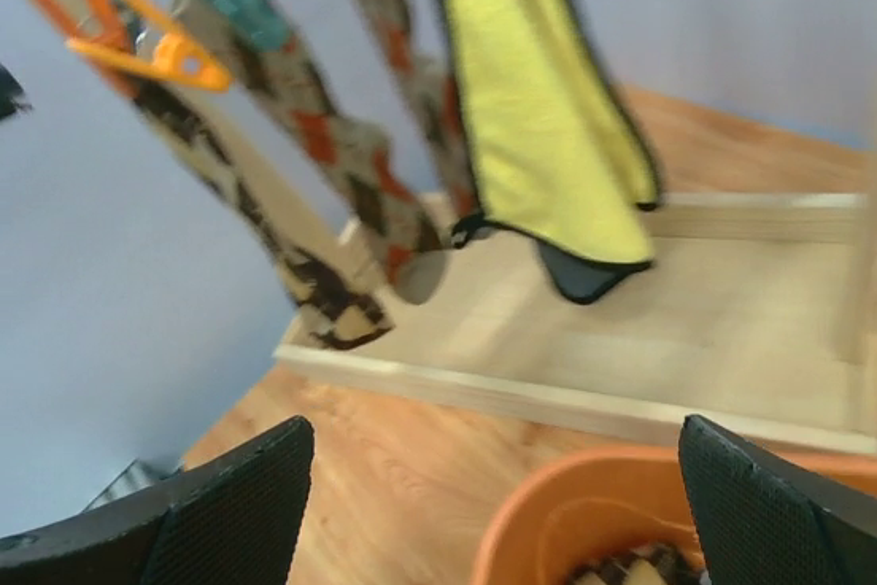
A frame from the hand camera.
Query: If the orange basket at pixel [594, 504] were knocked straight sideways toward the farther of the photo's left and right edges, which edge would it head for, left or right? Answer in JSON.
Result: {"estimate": "left"}
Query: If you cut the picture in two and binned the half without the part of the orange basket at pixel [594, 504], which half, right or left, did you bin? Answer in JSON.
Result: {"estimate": "left"}
